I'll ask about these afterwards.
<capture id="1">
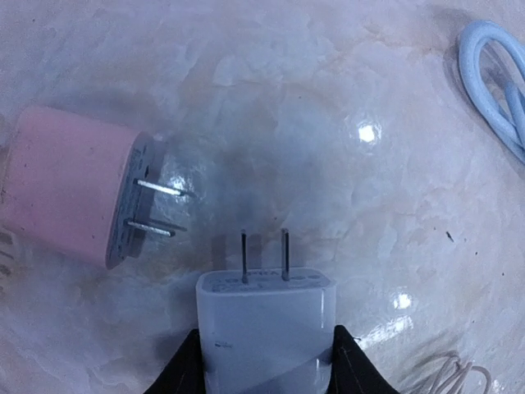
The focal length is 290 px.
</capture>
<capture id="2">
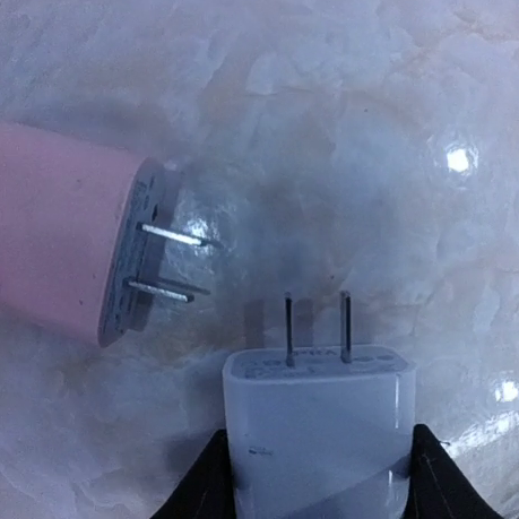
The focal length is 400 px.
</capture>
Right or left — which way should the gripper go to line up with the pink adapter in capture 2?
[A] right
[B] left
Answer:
[B]
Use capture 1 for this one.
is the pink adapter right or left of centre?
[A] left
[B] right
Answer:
[A]
